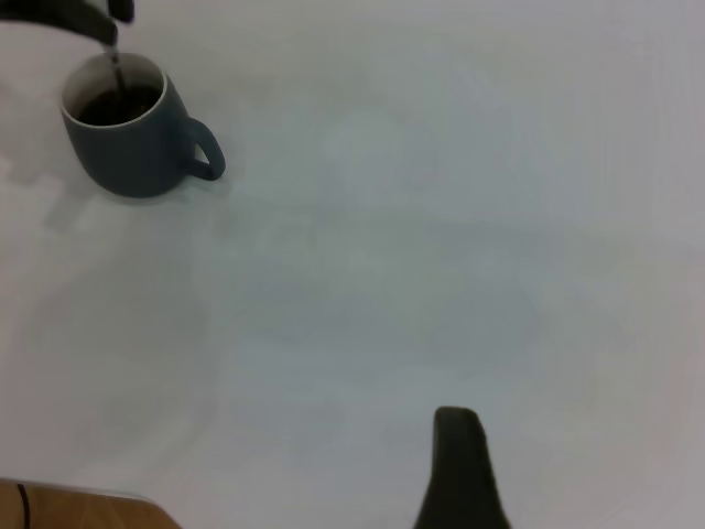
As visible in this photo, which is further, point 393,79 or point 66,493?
point 393,79

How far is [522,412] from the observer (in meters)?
0.475

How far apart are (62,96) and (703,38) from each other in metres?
0.594

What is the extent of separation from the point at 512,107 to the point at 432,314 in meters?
0.229

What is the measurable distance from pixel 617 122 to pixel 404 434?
0.350m

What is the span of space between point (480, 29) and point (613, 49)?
0.128 m

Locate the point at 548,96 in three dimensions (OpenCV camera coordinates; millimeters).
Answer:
(187, -161, 625)

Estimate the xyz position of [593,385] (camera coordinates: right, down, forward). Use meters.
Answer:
(0.177, 0.083, 0.485)

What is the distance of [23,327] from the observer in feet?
1.658

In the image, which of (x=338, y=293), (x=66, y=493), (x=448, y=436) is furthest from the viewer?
(x=338, y=293)

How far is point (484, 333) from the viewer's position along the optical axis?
506mm

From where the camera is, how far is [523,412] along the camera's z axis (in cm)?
47.5

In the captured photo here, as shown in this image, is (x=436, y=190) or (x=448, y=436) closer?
(x=448, y=436)

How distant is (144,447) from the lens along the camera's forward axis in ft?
1.513

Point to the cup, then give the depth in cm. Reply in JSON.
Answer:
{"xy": [127, 149], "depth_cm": 51.2}

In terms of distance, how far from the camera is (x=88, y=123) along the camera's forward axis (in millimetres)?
530

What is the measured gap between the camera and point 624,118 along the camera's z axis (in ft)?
2.006

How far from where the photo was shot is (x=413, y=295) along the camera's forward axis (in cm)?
52.1
